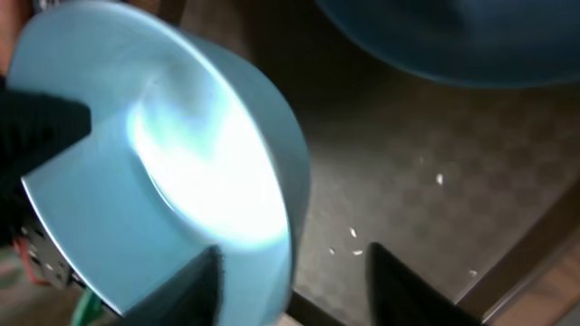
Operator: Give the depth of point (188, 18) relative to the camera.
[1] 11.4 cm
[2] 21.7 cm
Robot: [2] 21.7 cm
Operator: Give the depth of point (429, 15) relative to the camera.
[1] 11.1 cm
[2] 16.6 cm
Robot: [2] 16.6 cm
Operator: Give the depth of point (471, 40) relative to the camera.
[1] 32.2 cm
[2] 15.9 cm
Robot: [2] 15.9 cm
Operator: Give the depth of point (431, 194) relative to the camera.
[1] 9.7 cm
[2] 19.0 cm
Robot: [2] 19.0 cm
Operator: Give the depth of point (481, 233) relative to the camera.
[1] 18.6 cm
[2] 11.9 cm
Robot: [1] 18.6 cm
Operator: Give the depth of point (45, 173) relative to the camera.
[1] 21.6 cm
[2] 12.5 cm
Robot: [2] 12.5 cm
